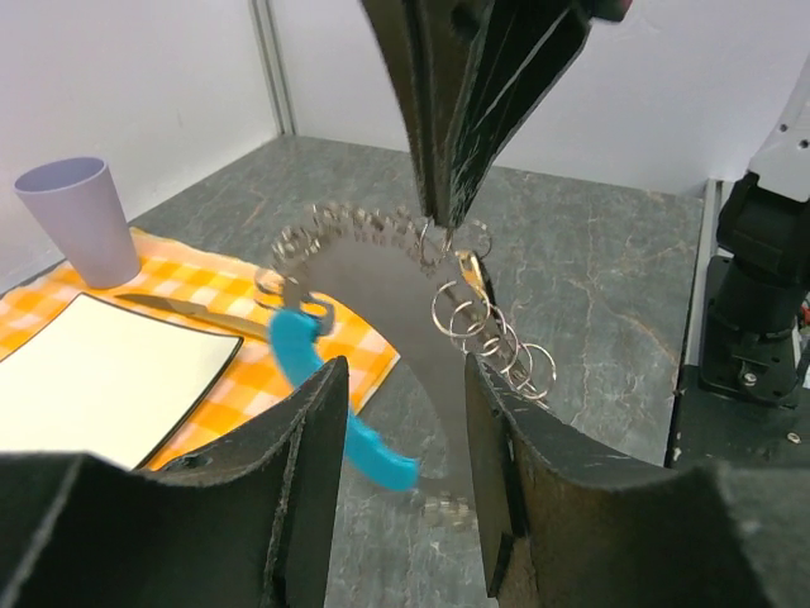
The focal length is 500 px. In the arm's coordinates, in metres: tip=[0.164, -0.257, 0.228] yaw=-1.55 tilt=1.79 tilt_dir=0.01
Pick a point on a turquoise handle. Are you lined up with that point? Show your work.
Turquoise handle: at (294, 328)
Where the gripper would land, going straight down: below the picture
Offset right in the picture ≈ -0.059 m
Offset up in the picture ≈ 0.074 m
Picture right, in the arm's axes = (cos(yaw), sin(yaw)) = (cos(-1.55), sin(-1.55)) = (0.021, -1.000)
Picture up, in the arm's axes = (-sin(yaw), cos(yaw)) = (1.000, 0.021)
Move = offset right × picture right + offset up × picture up = -0.059 × (0.021, -1.000) + 0.074 × (1.000, 0.021) = (0.073, 0.061) m
New position = tip + move = (0.164, -0.257) + (0.073, 0.061) = (0.237, -0.196) m
Length of the move = √(0.073² + 0.061²) = 0.095 m
Lined up (within 0.02 m)? 0.095 ≥ 0.02, so no
